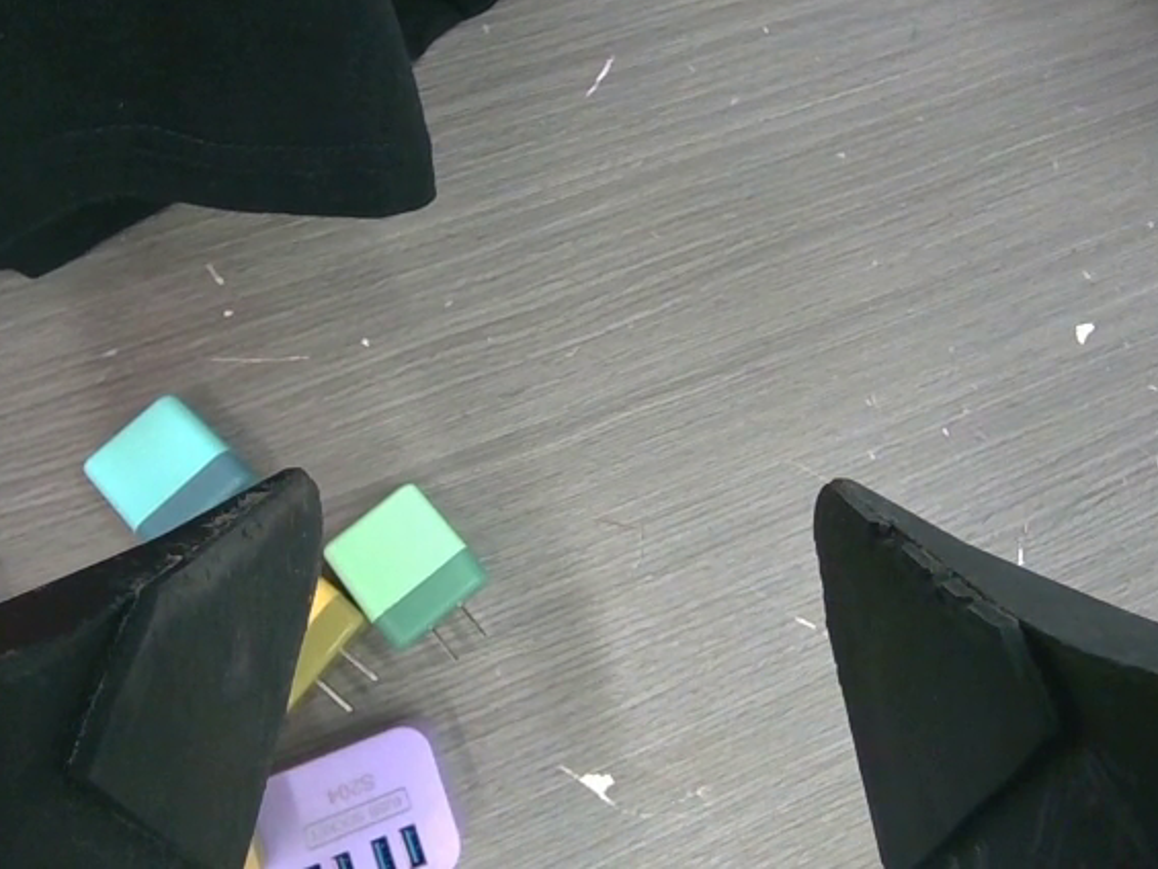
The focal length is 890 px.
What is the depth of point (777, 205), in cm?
38.6
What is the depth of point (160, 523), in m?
0.303
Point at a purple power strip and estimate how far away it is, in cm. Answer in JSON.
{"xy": [353, 808], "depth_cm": 28.2}
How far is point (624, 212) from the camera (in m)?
0.379
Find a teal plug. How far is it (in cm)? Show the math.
Pixel: (408, 570)
Edges: (364, 515), (444, 617)
Apparent size = √((444 − 364)² + (617 − 515)²) = 130 px
Real size ≈ 4.5 cm
Distance = focal length × real size / apparent size = 890 × 4.5 / 130 = 30.8 cm
